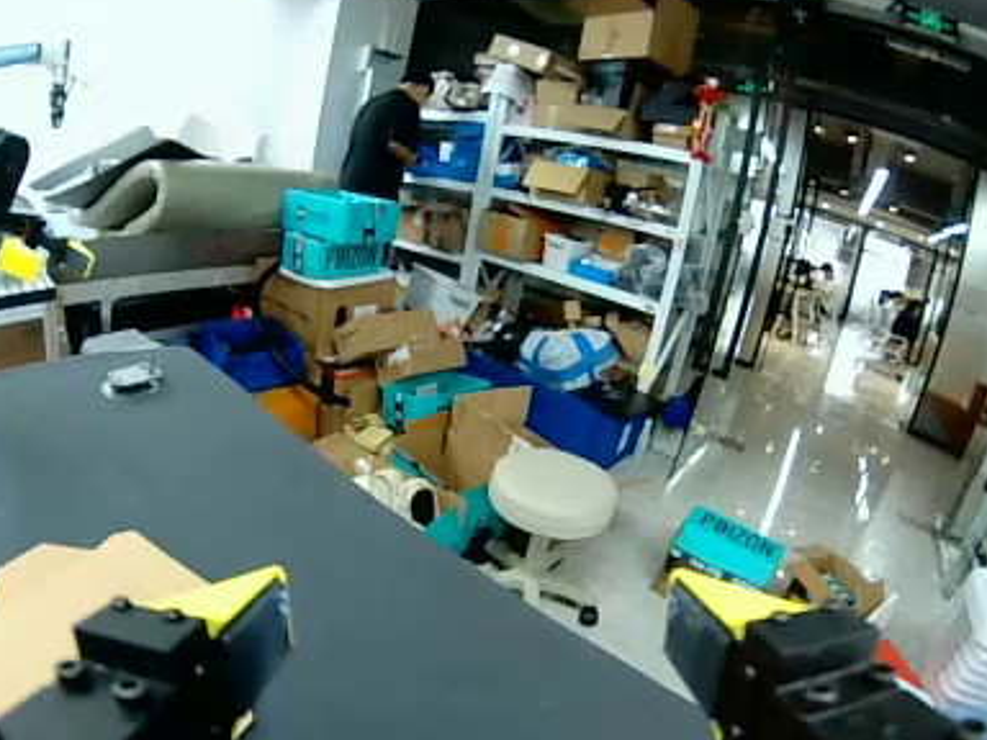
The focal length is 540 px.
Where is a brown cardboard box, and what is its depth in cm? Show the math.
Location: (309, 307)
Edges: (328, 356), (330, 289)
Span in the image = √((330 − 328)² + (356 − 289)²) = 67 px
True span ≈ 26.1 cm
Depth = focal length × true span / span in the image = 540 × 26.1 / 67 = 210.4 cm
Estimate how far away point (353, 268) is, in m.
2.042
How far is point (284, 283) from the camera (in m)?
2.048
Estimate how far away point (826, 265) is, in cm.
485.0
